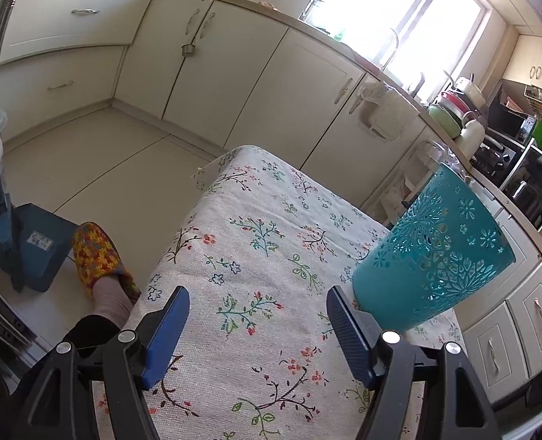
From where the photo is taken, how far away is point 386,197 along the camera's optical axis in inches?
38.27

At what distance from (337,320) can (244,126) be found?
41.14 inches

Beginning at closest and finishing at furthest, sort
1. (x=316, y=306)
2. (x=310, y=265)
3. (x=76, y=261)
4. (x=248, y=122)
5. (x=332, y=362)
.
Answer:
(x=332, y=362) < (x=316, y=306) < (x=310, y=265) < (x=76, y=261) < (x=248, y=122)

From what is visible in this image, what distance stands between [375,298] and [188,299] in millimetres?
181

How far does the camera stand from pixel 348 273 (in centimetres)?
25.2

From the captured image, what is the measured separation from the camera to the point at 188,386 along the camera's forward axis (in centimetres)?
9.6

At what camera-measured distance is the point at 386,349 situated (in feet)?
0.22

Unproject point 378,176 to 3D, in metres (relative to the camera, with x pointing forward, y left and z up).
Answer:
(1.037, -0.515, 0.209)

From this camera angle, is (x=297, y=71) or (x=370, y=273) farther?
(x=297, y=71)

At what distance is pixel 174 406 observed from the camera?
0.08 metres

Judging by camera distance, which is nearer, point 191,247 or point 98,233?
point 191,247

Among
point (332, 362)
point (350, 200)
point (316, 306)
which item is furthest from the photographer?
point (350, 200)

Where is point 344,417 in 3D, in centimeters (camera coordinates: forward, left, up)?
(12.0, -5.7, -14.3)

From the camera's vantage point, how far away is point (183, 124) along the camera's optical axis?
1.04 meters

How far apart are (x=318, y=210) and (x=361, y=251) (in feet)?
0.27

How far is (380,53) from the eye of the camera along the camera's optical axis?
1.13 m

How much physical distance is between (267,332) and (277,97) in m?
0.98

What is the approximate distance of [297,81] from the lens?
0.87m

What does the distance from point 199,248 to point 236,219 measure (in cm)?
5.4

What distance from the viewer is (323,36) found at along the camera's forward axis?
73.4cm

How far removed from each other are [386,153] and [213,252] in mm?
1036

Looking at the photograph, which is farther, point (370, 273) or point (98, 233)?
point (98, 233)

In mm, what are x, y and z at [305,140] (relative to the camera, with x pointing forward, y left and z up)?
(1012, -157, 356)
